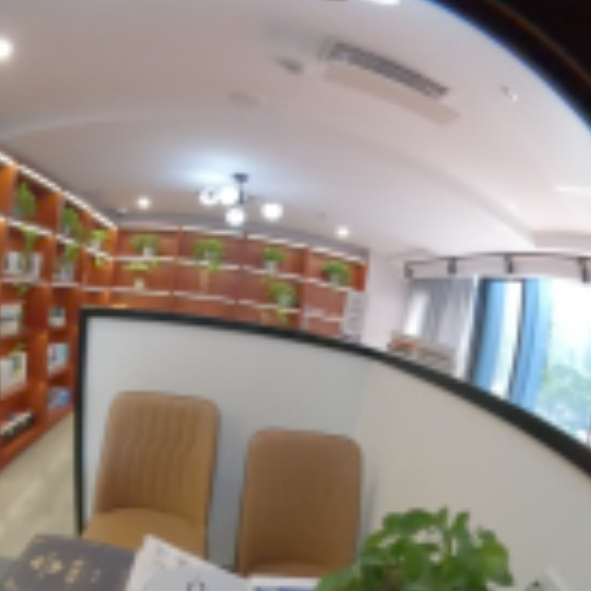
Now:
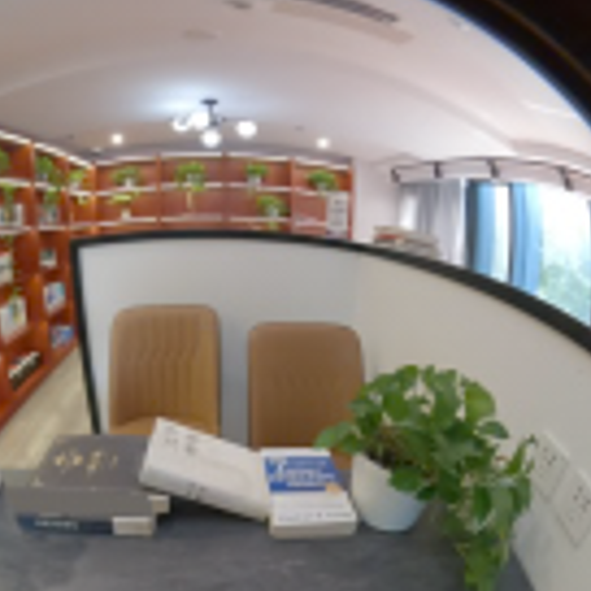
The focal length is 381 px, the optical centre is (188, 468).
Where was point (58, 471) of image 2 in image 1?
[35, 575]
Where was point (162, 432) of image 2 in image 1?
[151, 551]
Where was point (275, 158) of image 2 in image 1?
[294, 244]
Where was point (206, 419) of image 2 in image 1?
[193, 518]
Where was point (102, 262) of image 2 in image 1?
[109, 337]
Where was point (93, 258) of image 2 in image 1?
[101, 331]
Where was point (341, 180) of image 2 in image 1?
[354, 272]
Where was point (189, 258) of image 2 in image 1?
[198, 347]
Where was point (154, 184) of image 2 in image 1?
[172, 256]
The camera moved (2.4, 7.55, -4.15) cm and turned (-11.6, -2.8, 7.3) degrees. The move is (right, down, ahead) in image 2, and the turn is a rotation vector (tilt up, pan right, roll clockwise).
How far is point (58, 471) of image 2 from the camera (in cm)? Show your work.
Same point in image 1: (35, 575)
Lens distortion: too large to triangulate
Depth by eye: about 62.3 cm
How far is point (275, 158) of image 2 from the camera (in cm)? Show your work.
Same point in image 1: (294, 244)
Lens distortion: too large to triangulate
Depth by eye: about 313.0 cm
